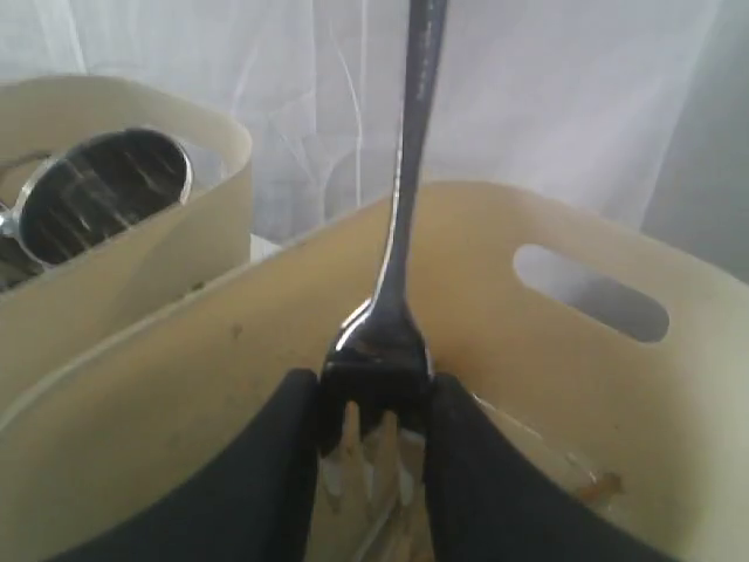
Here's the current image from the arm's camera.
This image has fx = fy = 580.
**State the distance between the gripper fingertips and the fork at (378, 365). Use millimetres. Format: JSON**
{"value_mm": 14}

